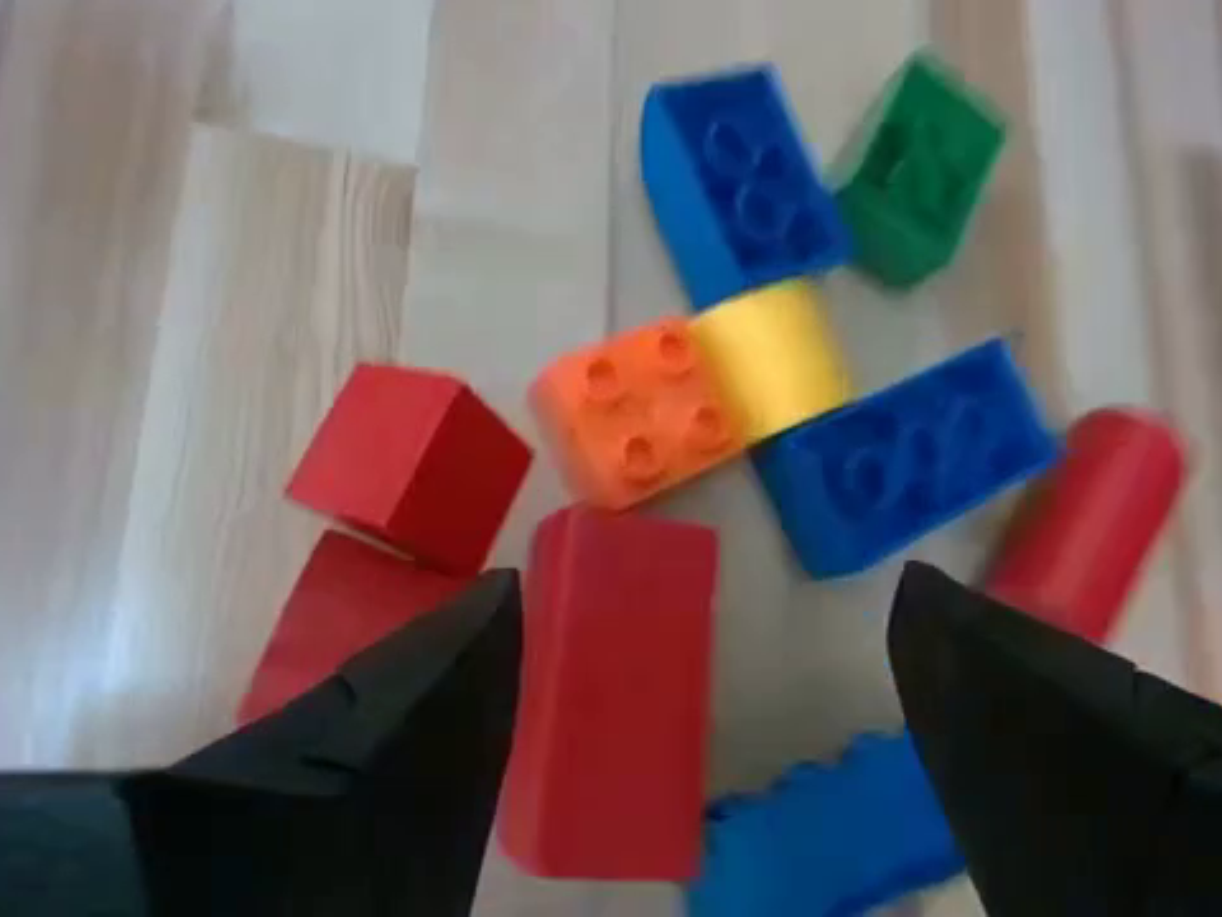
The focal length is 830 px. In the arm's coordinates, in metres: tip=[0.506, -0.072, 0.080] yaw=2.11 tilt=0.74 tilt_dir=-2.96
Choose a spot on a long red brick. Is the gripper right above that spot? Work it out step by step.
Long red brick: at (607, 686)
Spot straight below the gripper: (627, 641)
Error right in the picture ≈ -0.003 m
Error up in the picture ≈ -0.007 m
Picture right, in the arm's axes = (cos(yaw), sin(yaw)) = (cos(2.11), sin(2.11)) = (-0.513, 0.858)
Picture up, in the arm's axes = (-sin(yaw), cos(yaw)) = (-0.858, -0.513)
Move = error right × picture right + error up × picture up = -0.003 × (-0.513, 0.858) + (-0.007) × (-0.858, -0.513) = (0.008, 0.001) m
Target = tip + move = (0.506, -0.072) + (0.008, 0.001) = (0.514, -0.071) m
Distance to move = √(0.008² + 0.001²) = 0.008 m
Lined up (within 0.02 m)? 0.008 < 0.02, so yes
